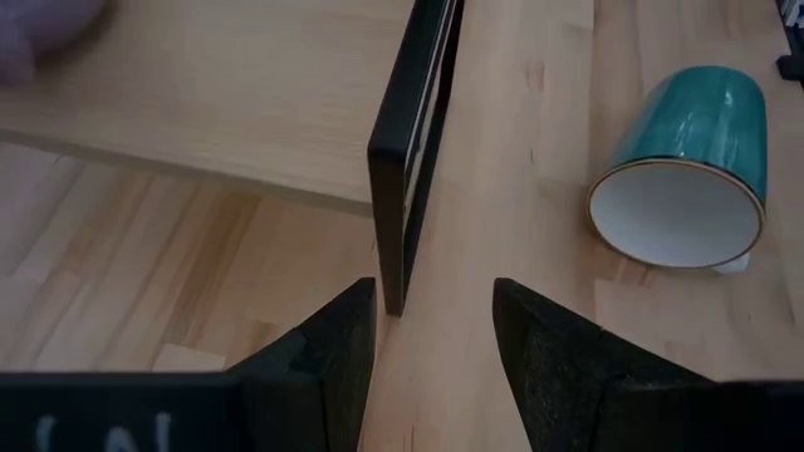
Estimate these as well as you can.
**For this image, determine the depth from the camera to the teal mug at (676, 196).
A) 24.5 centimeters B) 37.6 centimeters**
A

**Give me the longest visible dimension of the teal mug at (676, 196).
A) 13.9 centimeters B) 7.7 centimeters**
A

